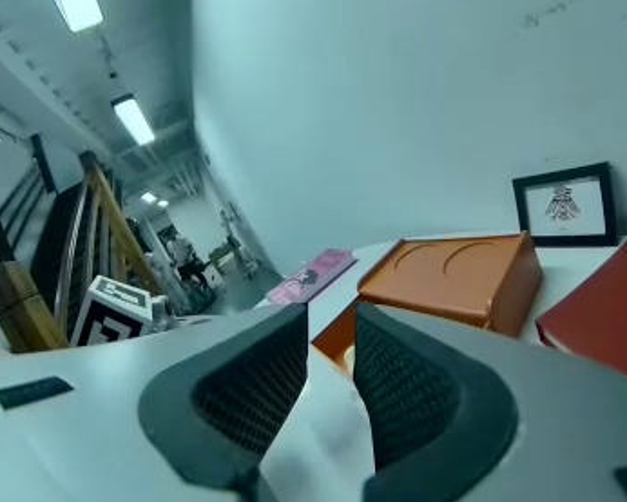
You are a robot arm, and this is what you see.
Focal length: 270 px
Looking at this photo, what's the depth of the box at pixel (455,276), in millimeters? 354 mm
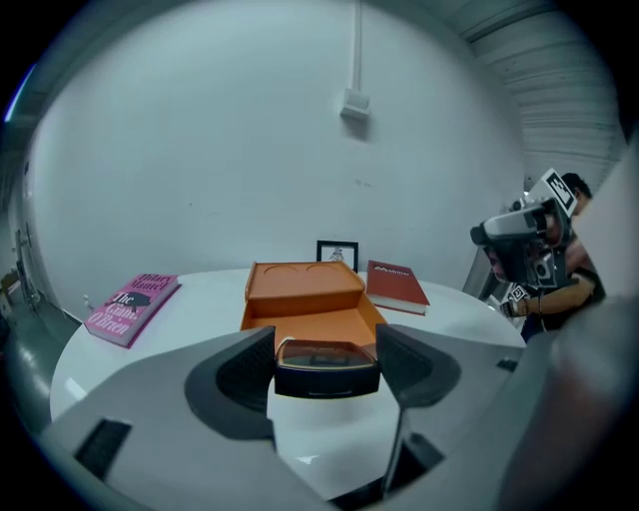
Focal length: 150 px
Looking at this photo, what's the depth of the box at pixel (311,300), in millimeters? 295 mm
